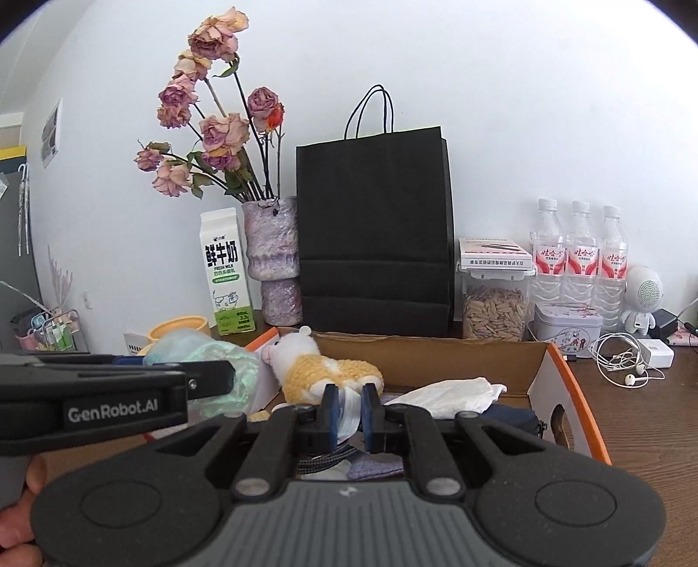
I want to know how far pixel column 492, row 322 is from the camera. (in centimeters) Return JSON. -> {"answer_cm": 44.4}
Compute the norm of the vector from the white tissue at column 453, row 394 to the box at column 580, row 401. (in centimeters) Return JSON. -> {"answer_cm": 10.4}
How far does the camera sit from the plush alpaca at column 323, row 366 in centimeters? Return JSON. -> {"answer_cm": 30.5}
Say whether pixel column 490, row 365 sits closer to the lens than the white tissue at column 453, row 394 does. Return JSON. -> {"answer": false}
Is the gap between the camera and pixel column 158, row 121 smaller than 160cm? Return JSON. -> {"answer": true}
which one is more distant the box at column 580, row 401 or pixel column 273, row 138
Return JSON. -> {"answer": "pixel column 273, row 138"}
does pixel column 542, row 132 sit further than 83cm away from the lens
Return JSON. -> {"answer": false}
